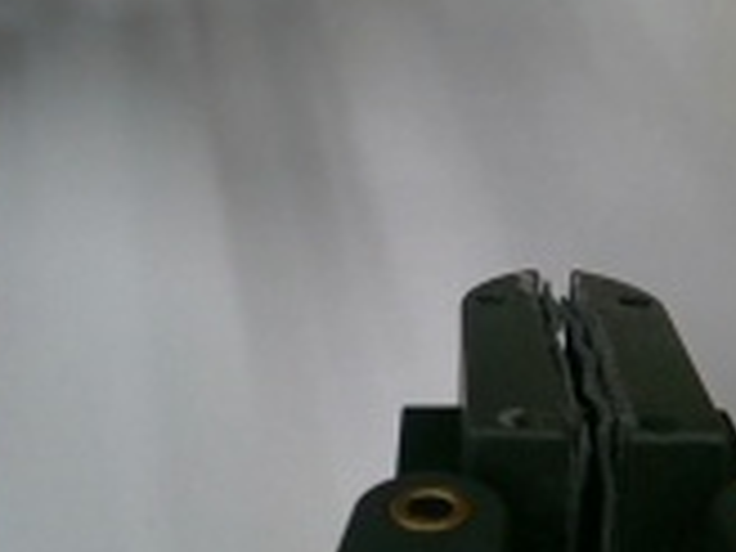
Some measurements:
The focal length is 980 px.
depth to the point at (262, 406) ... 25.8 centimetres
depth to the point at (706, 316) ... 24.1 centimetres
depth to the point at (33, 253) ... 30.0 centimetres
